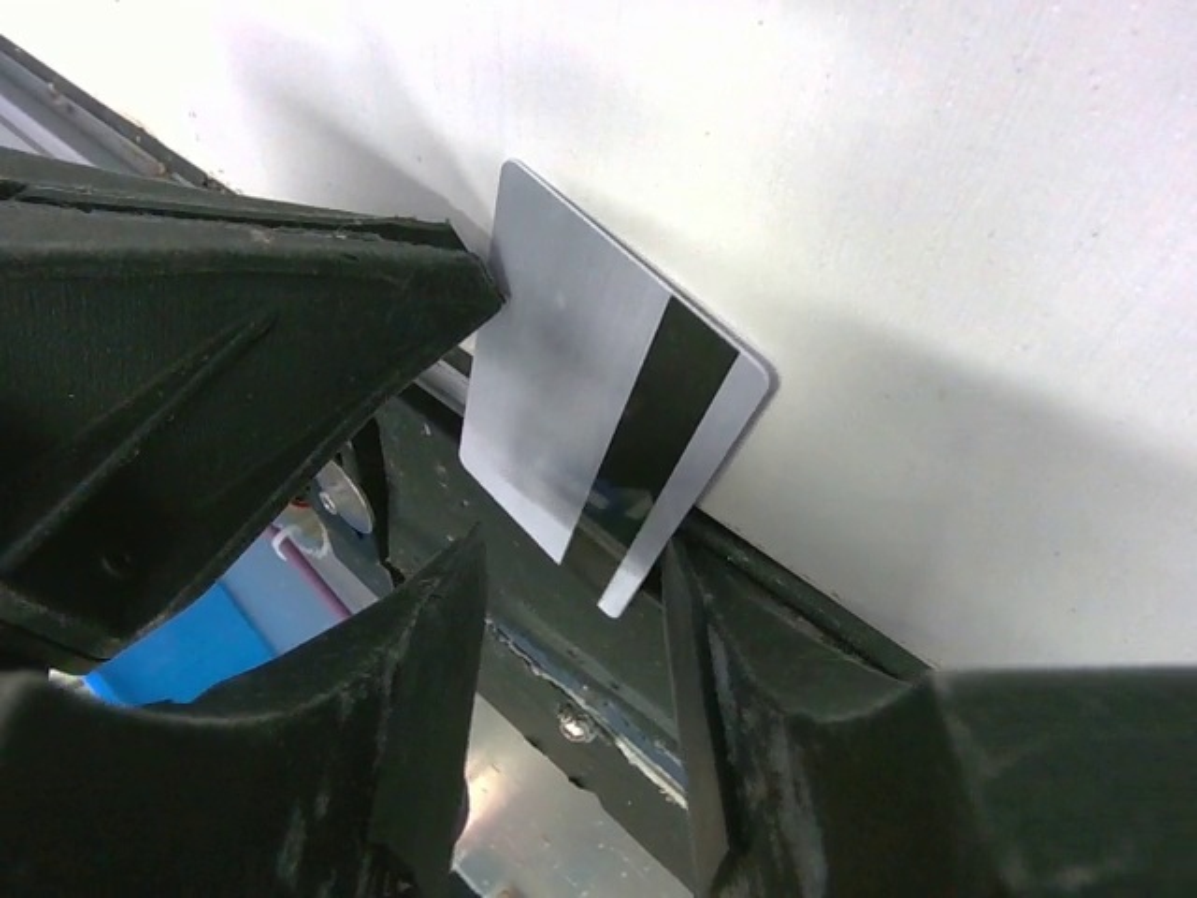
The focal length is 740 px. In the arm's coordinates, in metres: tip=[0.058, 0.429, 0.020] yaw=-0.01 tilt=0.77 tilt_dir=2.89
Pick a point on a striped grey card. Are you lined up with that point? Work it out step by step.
Striped grey card: at (612, 397)
Spot straight below the gripper: (596, 531)
Offset right in the picture ~ 0.006 m
Offset up in the picture ~ 0.037 m
Picture right, in the arm's axes = (cos(yaw), sin(yaw)) = (cos(-0.01), sin(-0.01)) = (1.000, -0.010)
Picture up, in the arm's axes = (-sin(yaw), cos(yaw)) = (0.010, 1.000)
Move = offset right * picture right + offset up * picture up = 0.006 * (1.000, -0.010) + 0.037 * (0.010, 1.000) = (0.006, 0.037) m
Goal = tip + move = (0.058, 0.429) + (0.006, 0.037) = (0.064, 0.466) m
Length of the move = sqrt(0.006**2 + 0.037**2) = 0.037 m
Lined up (within 0.02 m)? 0.037 >= 0.02, so no
